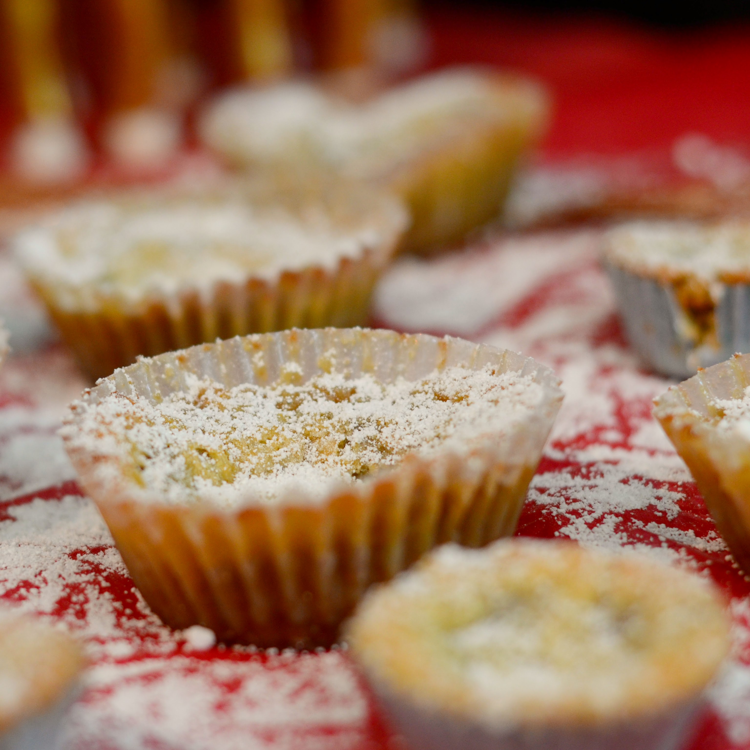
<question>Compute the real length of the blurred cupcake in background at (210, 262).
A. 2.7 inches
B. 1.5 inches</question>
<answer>A</answer>
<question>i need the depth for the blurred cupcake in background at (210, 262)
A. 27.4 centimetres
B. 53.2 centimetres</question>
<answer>A</answer>
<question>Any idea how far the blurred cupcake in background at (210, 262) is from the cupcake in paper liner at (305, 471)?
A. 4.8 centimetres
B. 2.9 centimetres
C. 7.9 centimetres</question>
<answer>C</answer>
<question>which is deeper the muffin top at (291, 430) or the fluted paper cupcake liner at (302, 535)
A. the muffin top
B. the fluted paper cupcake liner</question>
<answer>A</answer>
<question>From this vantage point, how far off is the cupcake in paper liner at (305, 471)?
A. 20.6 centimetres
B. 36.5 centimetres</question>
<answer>A</answer>
